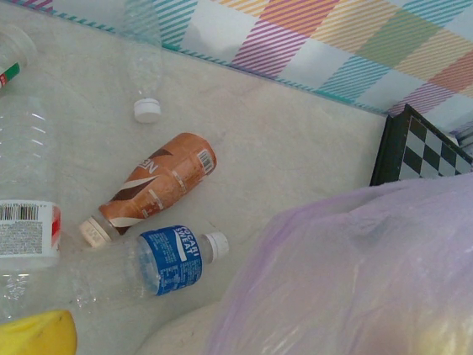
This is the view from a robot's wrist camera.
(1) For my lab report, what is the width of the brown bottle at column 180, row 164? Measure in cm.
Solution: 5.1 centimeters
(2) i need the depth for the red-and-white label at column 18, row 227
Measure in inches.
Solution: 10.5 inches
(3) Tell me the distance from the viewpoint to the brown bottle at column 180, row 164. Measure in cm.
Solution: 34.9 centimeters
